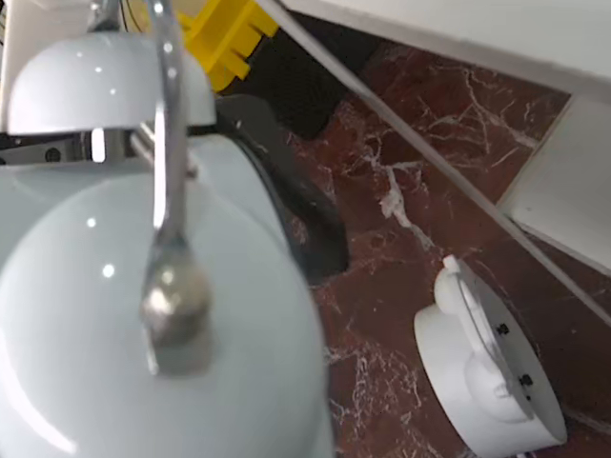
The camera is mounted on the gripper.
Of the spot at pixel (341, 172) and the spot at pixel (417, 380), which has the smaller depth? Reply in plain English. Of the spot at pixel (341, 172) and the spot at pixel (417, 380), the one in front from the camera's view is the spot at pixel (417, 380).
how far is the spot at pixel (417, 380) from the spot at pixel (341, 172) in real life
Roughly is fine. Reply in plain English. Straight-line distance, the spot at pixel (341, 172) to the spot at pixel (417, 380): 197mm.
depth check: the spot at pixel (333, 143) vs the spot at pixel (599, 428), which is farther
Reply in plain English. Of the two, the spot at pixel (333, 143) and the spot at pixel (599, 428), the farther is the spot at pixel (333, 143).
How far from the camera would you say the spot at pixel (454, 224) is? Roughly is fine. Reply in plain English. Along the camera's viewing axis, the spot at pixel (454, 224) is 552mm out.
